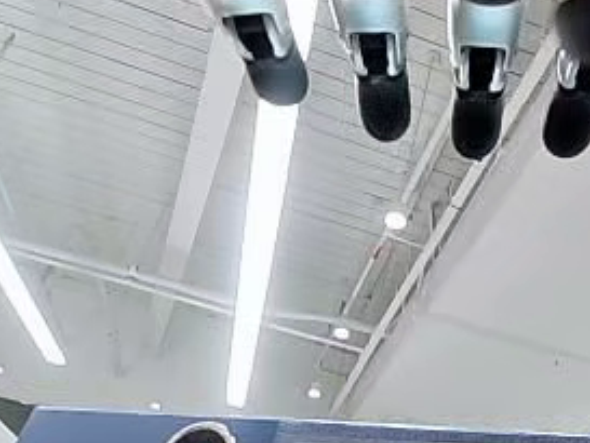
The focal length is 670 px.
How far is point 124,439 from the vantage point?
25.5cm

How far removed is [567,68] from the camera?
0.493ft

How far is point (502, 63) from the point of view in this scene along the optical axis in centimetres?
17.2

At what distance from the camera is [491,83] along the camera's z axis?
179mm

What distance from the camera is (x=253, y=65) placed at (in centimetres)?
18.1
